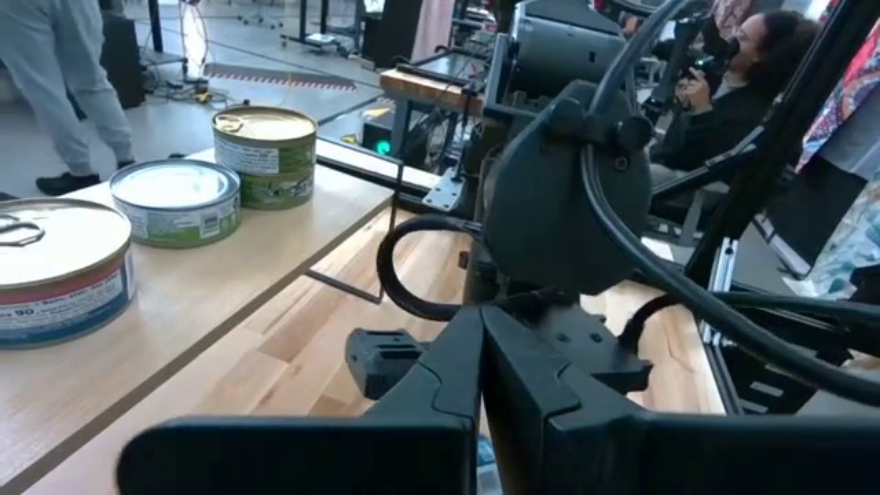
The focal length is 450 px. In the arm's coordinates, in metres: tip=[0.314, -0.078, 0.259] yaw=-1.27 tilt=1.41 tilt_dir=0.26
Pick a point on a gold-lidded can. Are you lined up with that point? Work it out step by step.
Gold-lidded can: at (264, 135)
Spot straight below the gripper: below the picture
Offset right in the picture: about -0.148 m
Offset up in the picture: about 0.278 m
Picture right, in the arm's axes = (cos(yaw), sin(yaw)) = (cos(-1.27), sin(-1.27)) = (0.296, -0.955)
Picture up, in the arm's axes = (-sin(yaw), cos(yaw)) = (0.955, 0.296)
Move = offset right * picture right + offset up * picture up = -0.148 * (0.296, -0.955) + 0.278 * (0.955, 0.296) = (0.222, 0.224) m
Target = tip + move = (0.314, -0.078) + (0.222, 0.224) = (0.536, 0.146) m
Length of the move = sqrt(0.222^2 + 0.224^2) = 0.315 m
Lined up (within 0.02 m)? 0.315 >= 0.02, so no
